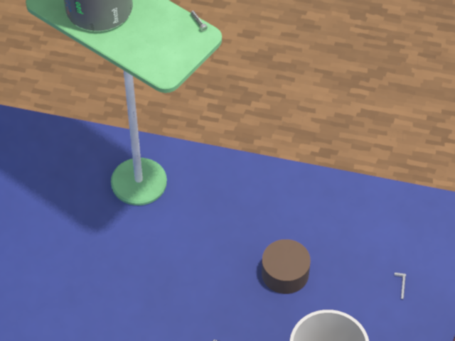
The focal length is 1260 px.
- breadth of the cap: 0.05 metres.
